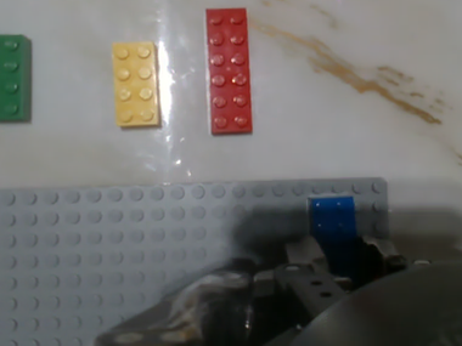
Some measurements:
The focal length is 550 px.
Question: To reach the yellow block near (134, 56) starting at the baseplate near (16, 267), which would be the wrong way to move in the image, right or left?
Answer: left

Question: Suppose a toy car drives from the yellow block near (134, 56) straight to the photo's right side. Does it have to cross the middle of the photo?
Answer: yes

